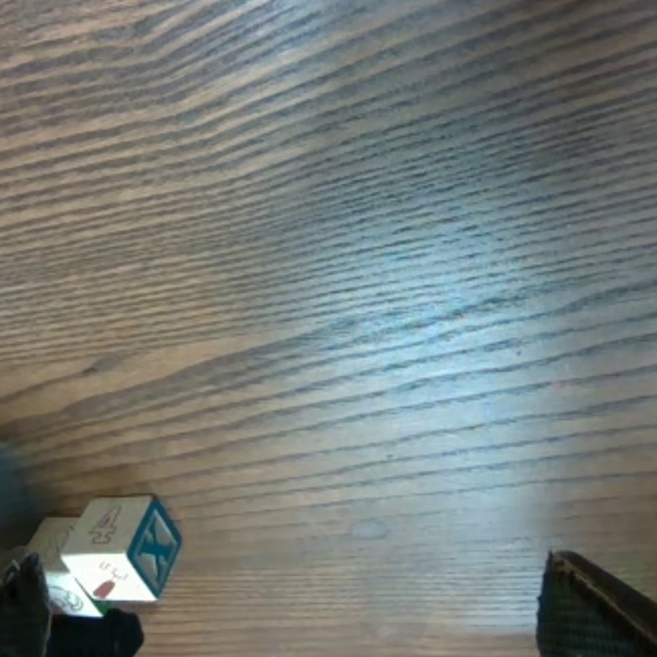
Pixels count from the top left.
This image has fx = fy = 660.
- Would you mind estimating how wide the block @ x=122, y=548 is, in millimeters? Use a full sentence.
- Width-wise, the block @ x=122, y=548 comes in at 46 millimeters.
